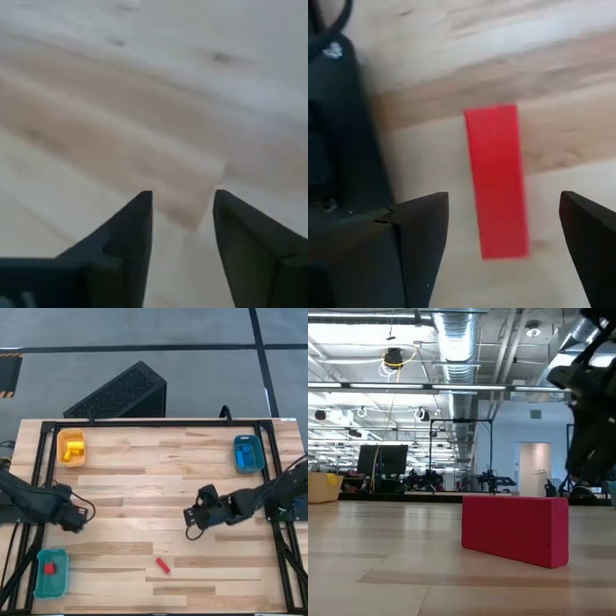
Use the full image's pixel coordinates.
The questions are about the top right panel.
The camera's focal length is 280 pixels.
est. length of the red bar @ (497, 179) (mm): 93
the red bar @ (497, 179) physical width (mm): 30
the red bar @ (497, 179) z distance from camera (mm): 162
